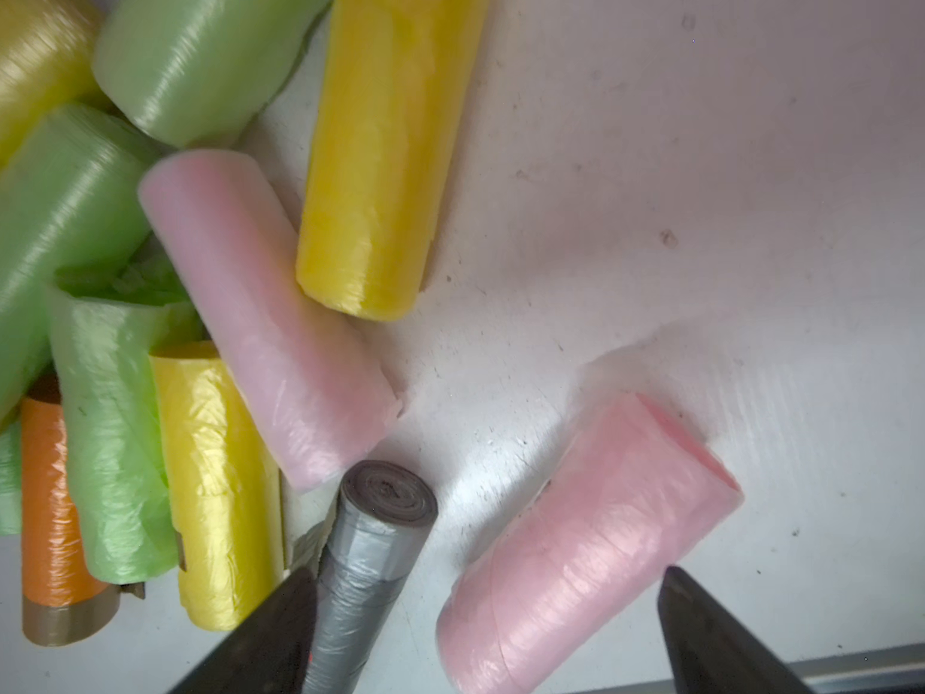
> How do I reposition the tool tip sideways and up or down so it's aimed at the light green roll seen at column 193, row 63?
The sideways and vertical offset from the gripper's axis to the light green roll seen at column 193, row 63 is 11.6 centimeters to the left and 11.4 centimeters up.
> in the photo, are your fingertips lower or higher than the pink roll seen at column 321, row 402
The fingertips are lower in the photo.
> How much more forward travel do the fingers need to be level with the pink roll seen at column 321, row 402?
Looking down the gripper's axis, the fingertips are behind the pink roll seen at column 321, row 402 by 7.7 centimeters.
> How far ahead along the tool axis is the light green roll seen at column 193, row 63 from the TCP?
The forward offset of the light green roll seen at column 193, row 63 from the gripper's fingertips along the approach axis is 12.5 centimeters.
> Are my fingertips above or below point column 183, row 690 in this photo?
The fingertips appear above point column 183, row 690 in the photo.
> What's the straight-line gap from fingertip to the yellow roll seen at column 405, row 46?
The gap from the gripper tips to the yellow roll seen at column 405, row 46 is around 15.5 centimeters.
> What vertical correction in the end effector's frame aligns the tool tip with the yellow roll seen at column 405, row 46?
The up/down move of the end effector in its own frame that lines it up with the yellow roll seen at column 405, row 46 is 11.5 centimeters up.
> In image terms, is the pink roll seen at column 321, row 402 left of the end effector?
yep
